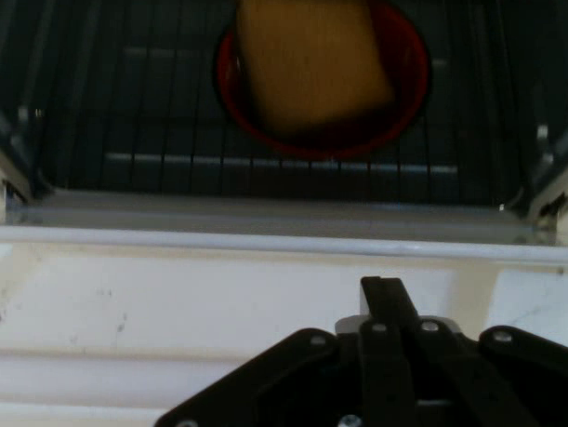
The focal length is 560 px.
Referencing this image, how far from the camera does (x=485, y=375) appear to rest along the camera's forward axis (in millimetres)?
110

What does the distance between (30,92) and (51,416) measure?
0.234m

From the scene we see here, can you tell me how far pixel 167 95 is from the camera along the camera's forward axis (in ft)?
1.652

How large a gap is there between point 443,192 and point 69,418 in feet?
1.111

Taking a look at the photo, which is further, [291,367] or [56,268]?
[56,268]

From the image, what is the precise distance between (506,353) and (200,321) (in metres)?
0.329

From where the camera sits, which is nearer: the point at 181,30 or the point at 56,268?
the point at 56,268

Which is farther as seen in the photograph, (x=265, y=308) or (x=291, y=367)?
(x=265, y=308)

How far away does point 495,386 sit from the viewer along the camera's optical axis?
0.348 ft

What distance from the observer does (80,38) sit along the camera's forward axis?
514mm

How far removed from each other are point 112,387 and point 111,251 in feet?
0.345

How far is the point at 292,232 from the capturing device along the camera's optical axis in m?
0.416

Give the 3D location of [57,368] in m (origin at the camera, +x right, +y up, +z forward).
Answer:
(-0.166, -0.114, 0.416)

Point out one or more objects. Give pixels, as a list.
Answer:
- yellowish slab (309, 55)
- red bowl (406, 101)
- dark wire rack (123, 101)

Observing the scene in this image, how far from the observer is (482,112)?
50.5cm

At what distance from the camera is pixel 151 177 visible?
473 mm

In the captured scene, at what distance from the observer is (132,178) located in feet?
1.546

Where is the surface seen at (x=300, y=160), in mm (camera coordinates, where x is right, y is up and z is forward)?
(14, 46, 483)
